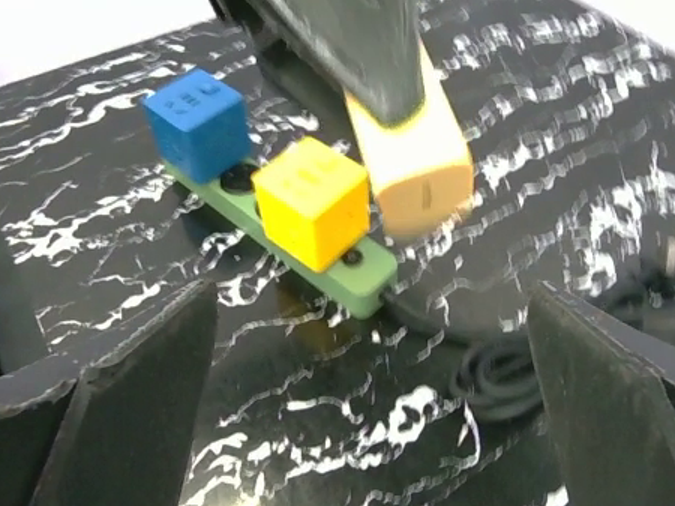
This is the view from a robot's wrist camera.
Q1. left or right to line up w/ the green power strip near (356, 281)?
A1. Left, that's it.

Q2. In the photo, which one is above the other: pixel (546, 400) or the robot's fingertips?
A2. The robot's fingertips appear above pixel (546, 400) in the photo.

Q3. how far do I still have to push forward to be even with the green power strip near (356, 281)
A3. 157 mm forward.

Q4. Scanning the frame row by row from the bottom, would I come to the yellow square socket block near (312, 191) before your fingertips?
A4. No.

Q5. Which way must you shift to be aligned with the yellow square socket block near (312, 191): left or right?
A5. My answer: left.

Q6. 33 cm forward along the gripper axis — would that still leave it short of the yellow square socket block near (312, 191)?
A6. no

